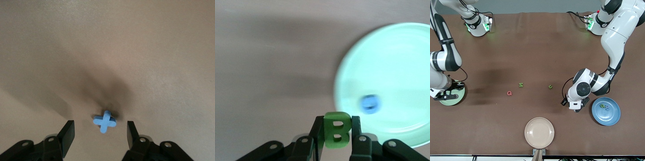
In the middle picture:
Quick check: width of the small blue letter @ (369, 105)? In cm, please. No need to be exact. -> 3 cm
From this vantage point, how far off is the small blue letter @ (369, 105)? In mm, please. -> 272 mm
